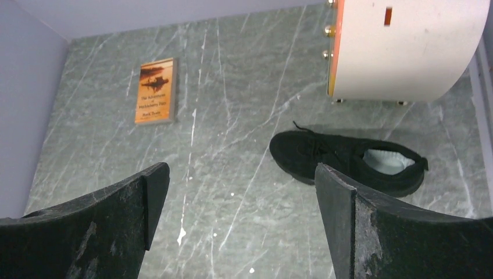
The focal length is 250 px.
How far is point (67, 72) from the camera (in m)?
0.815
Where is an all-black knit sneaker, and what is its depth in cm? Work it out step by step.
Position in the image: (377, 162)
Opposite edges: (269, 147), (423, 178)
Span in pixels = √((423 − 269)² + (178 − 147)²) = 157 px
Physical span ≈ 27.2 cm
Distance from the camera = focal length × physical span / span in pixels = 250 × 27.2 / 157 = 43.3 cm
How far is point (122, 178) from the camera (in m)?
0.655
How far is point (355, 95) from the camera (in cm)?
43.5
